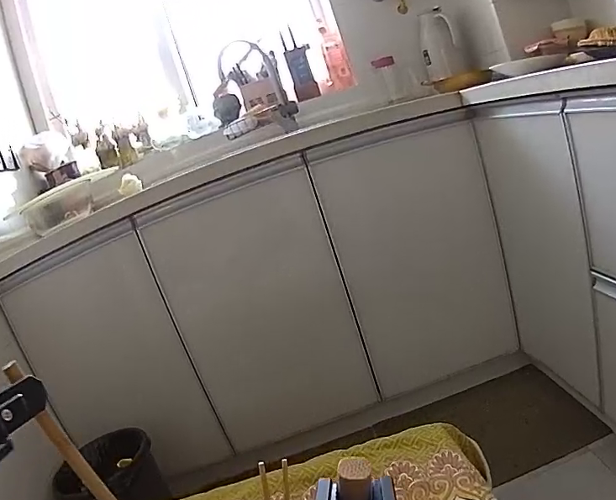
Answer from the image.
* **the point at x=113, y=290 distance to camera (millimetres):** 1146
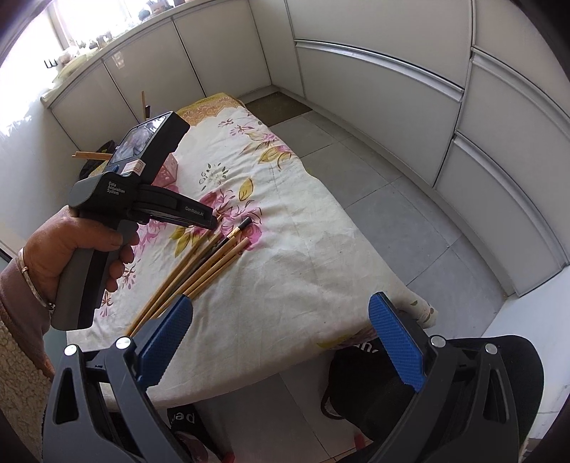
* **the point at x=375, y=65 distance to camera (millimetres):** 441
